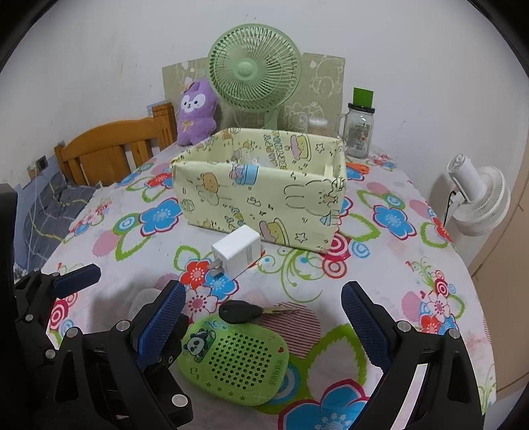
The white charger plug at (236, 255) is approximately 5.7 centimetres in width.
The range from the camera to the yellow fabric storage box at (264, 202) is 20.5 centimetres.
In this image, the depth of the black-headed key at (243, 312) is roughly 17.0 centimetres.
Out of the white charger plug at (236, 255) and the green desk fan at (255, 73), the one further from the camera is the green desk fan.
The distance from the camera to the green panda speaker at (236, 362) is 14.0 centimetres.
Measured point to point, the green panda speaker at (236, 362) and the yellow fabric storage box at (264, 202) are 15.3 centimetres apart.
